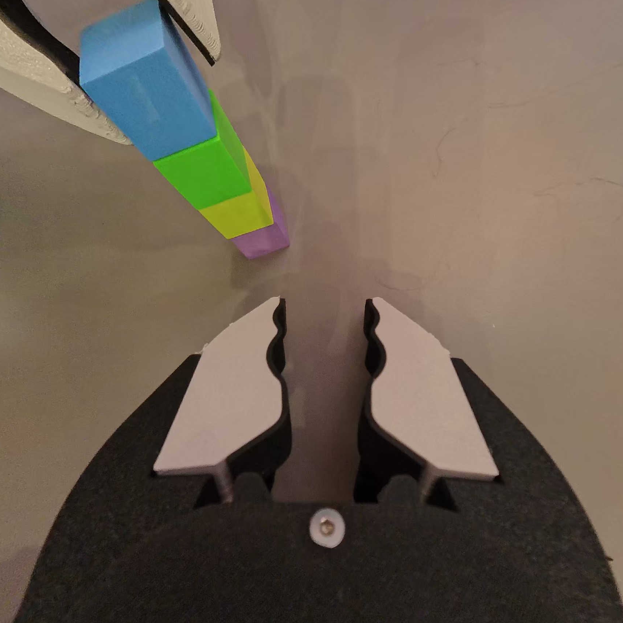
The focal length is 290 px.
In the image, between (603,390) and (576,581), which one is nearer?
(576,581)

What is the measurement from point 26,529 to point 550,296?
295 mm

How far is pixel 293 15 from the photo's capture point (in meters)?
0.226

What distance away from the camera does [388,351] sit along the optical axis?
0.304ft

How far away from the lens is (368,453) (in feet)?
0.236

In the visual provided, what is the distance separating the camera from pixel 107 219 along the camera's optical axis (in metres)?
0.216

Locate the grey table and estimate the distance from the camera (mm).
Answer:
(505,202), 147 mm

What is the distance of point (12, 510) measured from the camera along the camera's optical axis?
168 millimetres

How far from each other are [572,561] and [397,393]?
0.043m

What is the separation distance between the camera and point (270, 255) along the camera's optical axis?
0.571 ft

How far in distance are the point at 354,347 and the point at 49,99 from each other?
13.6cm

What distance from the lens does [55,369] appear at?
0.190 m

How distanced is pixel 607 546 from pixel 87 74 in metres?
0.226

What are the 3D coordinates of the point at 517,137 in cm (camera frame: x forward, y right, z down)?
(15.6, 11.0, -9.1)

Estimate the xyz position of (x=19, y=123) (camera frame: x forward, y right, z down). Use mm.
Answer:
(274, -248, -159)

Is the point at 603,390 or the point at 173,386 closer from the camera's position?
the point at 173,386

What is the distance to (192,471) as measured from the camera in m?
0.061

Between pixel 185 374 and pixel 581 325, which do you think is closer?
pixel 185 374
